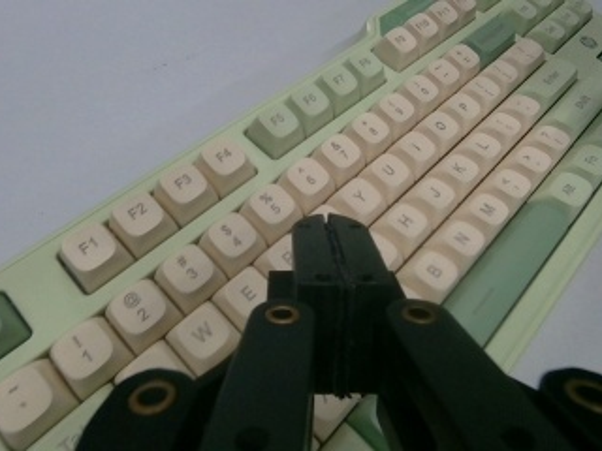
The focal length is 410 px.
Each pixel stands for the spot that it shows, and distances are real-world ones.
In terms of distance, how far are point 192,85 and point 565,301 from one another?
8.38 inches

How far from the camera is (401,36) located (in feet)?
0.672

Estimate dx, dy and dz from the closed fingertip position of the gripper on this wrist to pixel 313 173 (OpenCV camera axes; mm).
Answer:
(0, -27, 43)

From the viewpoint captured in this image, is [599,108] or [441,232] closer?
[441,232]

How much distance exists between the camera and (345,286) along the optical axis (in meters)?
0.073

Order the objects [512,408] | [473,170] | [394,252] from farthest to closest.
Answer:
1. [473,170]
2. [394,252]
3. [512,408]

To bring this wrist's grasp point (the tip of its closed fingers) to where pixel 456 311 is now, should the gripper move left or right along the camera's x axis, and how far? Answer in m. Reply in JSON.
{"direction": "right", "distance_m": 0.047}

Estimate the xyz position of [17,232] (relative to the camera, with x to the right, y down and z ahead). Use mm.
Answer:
(-124, 3, 171)

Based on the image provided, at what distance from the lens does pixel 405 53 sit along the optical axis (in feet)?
0.661

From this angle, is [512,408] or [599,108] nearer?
[512,408]

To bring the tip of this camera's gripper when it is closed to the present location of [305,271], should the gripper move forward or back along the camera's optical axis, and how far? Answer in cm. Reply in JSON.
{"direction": "back", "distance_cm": 3.8}

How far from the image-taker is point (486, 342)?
140 mm

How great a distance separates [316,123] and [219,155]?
47 millimetres

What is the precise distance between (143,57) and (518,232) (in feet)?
0.725

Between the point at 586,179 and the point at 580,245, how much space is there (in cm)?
3.1

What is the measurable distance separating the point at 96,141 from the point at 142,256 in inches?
3.81

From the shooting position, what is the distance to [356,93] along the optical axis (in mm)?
186

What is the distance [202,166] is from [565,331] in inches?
6.22

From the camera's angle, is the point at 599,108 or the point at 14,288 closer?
the point at 14,288

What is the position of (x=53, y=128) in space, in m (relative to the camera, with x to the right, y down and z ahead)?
(-0.128, -0.050, 0.205)

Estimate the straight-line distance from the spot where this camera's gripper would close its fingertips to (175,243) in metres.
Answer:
0.056

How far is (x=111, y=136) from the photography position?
205 millimetres

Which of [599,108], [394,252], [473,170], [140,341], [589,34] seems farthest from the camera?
[589,34]

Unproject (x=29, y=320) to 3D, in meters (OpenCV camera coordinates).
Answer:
(-0.085, 0.030, 0.123)

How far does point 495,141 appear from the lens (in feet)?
0.595

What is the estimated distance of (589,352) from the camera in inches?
6.45

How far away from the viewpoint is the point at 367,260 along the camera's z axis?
0.080 meters
